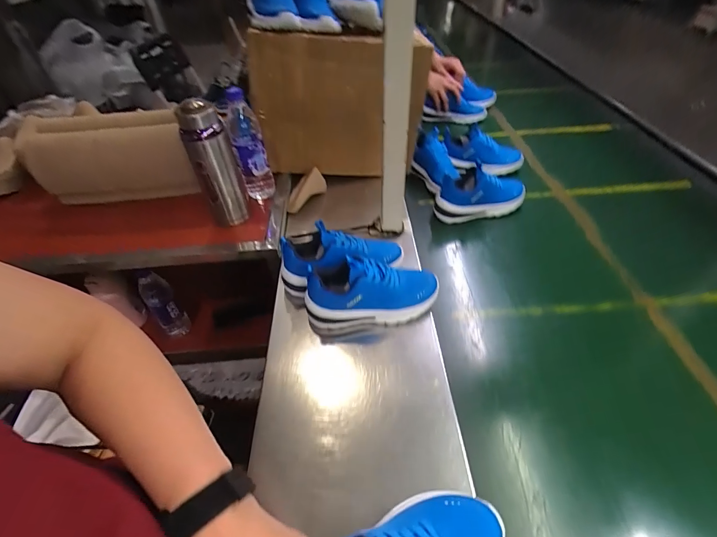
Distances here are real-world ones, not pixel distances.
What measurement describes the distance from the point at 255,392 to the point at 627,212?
1.275m

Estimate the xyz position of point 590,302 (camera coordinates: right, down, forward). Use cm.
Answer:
(40.5, 6.0, 62.5)

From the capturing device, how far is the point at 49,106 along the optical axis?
1470mm

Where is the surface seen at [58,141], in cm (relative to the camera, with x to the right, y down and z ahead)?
(-63.8, -27.0, 76.3)

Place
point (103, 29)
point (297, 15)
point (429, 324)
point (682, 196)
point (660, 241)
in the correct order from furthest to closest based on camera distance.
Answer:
point (103, 29) → point (660, 241) → point (682, 196) → point (297, 15) → point (429, 324)

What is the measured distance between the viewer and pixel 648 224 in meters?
1.111

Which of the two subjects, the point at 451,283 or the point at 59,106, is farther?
the point at 59,106

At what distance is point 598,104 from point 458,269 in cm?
87.5

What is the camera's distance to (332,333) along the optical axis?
23.13 inches

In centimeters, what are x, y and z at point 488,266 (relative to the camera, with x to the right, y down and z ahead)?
(26.1, -0.4, 72.0)

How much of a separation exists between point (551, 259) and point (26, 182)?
1234mm

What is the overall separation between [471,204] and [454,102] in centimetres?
53.4

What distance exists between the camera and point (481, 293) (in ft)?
2.165

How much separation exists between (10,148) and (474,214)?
1122 millimetres

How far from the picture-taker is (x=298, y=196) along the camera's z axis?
35.00 inches

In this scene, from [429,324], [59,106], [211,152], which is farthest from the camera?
[59,106]

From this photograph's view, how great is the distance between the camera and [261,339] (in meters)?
1.019

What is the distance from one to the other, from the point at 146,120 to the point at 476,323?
2.687 ft

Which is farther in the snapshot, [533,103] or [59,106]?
[59,106]

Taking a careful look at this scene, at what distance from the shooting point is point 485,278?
2.262 ft

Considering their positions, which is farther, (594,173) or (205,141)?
(594,173)

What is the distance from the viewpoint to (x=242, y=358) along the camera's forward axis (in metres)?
1.069

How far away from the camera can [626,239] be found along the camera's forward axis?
117.7 cm
